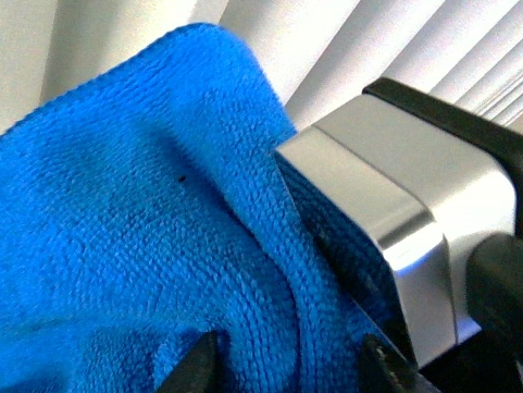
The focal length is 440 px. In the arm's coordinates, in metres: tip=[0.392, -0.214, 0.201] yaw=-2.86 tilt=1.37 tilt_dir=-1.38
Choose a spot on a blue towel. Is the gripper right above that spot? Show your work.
Blue towel: pixel (128, 224)
Where the gripper would land: (283, 350)
Gap right in the image ≈ -0.042 m
Gap up in the image ≈ 0.026 m
Image right, in the arm's axes = (cos(yaw), sin(yaw)) = (cos(-2.86), sin(-2.86)) = (-0.961, -0.278)
Image up, in the arm's axes = (-sin(yaw), cos(yaw)) = (0.278, -0.961)
Move = gap right × image right + gap up × image up = -0.042 × (-0.961, -0.278) + 0.026 × (0.278, -0.961) = (0.048, -0.013) m
Goal = tip + move = (0.392, -0.214) + (0.048, -0.013) = (0.440, -0.227) m
Length of the move = √(0.048² + (-0.013)²) = 0.050 m
Lined up (within 0.02 m)? 0.050 ≥ 0.02, so no
